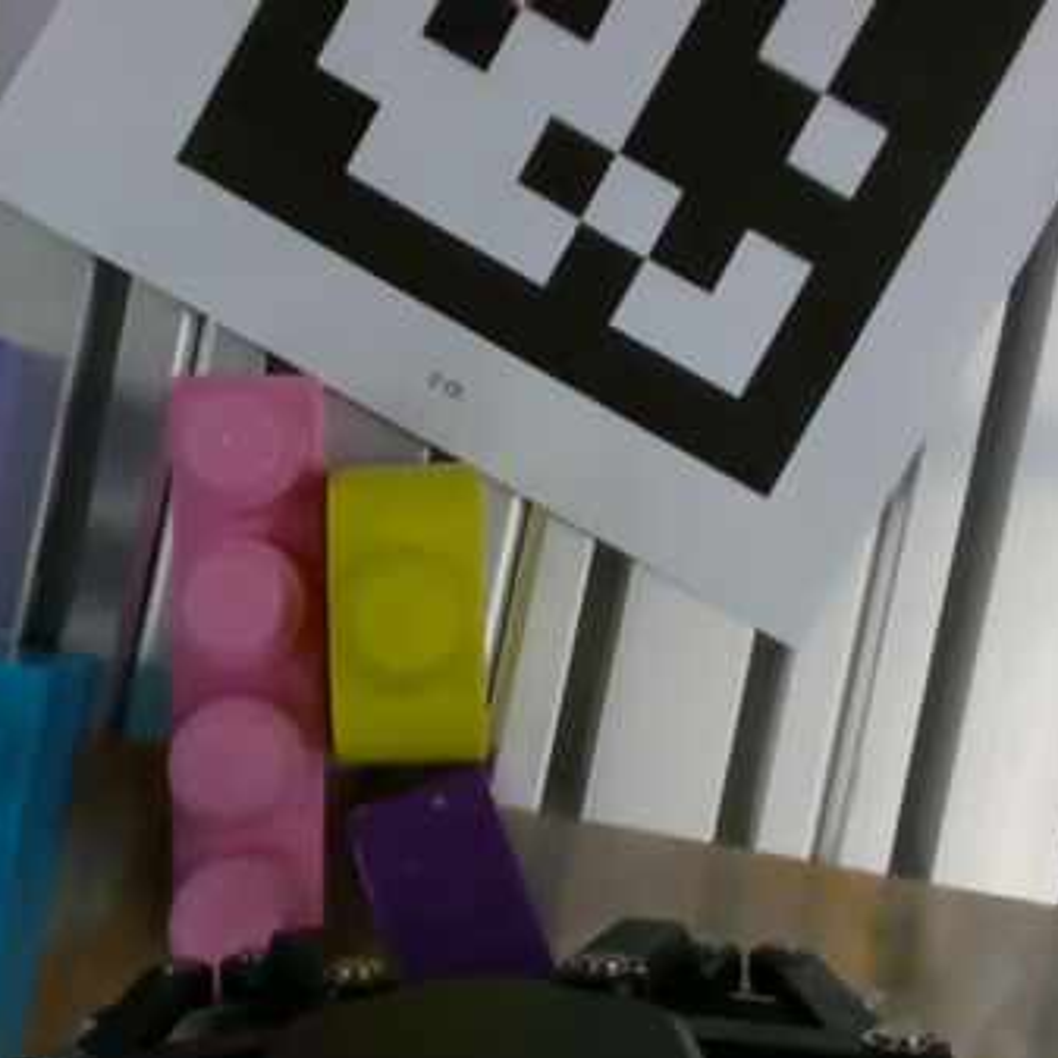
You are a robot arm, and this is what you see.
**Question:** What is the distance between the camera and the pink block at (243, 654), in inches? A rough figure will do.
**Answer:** roughly 11 in

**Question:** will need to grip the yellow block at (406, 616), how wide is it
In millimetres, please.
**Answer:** roughly 29 mm

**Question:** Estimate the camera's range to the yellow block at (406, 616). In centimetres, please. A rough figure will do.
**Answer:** roughly 26 cm

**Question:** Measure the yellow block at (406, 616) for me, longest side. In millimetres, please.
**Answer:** roughly 59 mm

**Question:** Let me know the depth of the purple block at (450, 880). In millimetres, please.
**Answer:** roughly 284 mm

